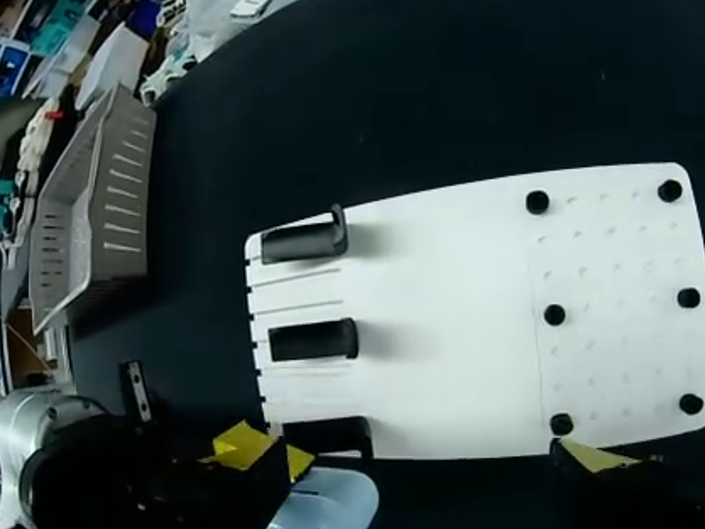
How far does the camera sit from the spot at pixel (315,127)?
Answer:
0.257 m.
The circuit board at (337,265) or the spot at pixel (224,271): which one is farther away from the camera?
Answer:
I can't tell, because I don't see any circuit board.
